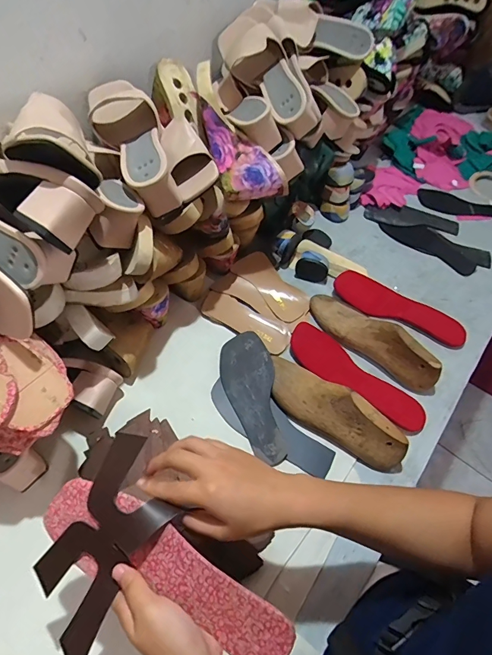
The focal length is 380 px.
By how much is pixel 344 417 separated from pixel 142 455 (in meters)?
0.277

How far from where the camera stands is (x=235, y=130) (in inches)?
23.46

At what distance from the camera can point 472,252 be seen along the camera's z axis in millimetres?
831

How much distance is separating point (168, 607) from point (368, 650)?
0.634ft

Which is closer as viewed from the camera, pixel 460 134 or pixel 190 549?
pixel 190 549

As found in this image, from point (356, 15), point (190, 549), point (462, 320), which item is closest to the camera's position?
point (190, 549)

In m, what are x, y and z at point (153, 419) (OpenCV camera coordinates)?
(-0.132, 0.131, 0.544)

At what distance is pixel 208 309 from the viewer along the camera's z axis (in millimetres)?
672

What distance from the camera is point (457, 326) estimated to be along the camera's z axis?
69.7 cm

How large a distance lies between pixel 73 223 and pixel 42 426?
21.2 centimetres

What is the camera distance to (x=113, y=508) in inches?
13.62

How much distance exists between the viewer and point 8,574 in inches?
17.93

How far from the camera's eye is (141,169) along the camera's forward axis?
0.471 metres

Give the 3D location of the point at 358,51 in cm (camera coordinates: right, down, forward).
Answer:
(22.0, -53.8, 74.7)

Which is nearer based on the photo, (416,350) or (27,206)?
(27,206)

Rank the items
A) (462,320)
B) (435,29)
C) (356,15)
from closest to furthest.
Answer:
(462,320), (356,15), (435,29)

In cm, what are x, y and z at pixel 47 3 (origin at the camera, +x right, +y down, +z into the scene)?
(-24.5, -39.9, 47.5)

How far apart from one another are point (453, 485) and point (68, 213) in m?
1.423

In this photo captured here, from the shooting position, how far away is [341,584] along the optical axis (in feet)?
1.521

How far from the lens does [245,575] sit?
455mm

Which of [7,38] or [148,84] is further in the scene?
[148,84]

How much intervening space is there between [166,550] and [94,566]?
76mm

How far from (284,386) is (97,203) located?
35.6 cm
